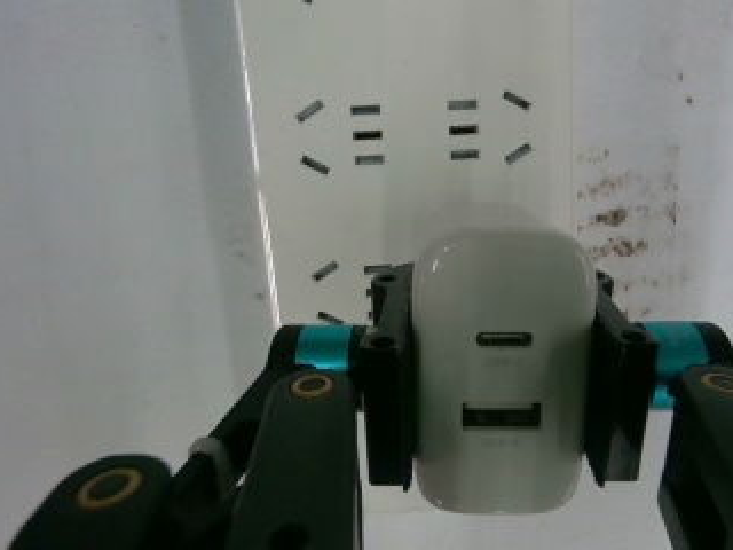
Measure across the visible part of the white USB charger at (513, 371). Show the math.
Actual size ≈ 2.9 cm
Endpoints: (420, 371), (585, 371)
Apparent size = 585 - 420 = 165 px
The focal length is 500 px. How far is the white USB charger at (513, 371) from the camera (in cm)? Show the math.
Distance from the camera = focal length * actual size / apparent size = 500 * 2.9 / 165 = 8.8 cm
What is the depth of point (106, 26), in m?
0.147
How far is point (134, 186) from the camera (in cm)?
15.6
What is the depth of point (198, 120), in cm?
15.4
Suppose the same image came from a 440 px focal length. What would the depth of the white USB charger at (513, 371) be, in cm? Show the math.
Distance from the camera = focal length * actual size / apparent size = 440 * 2.9 / 165 = 7.7 cm
